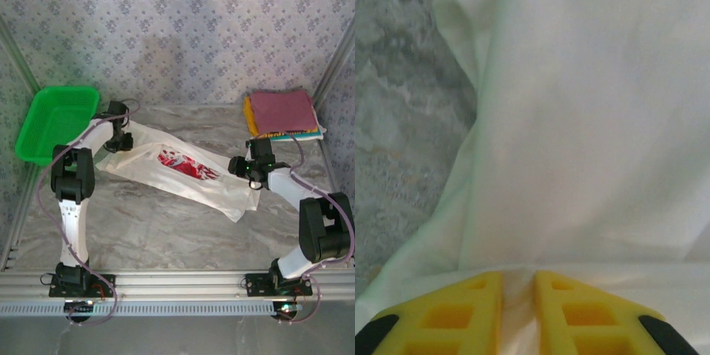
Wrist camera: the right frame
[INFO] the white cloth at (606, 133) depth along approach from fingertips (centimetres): 2.2
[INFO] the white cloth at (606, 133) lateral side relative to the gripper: right
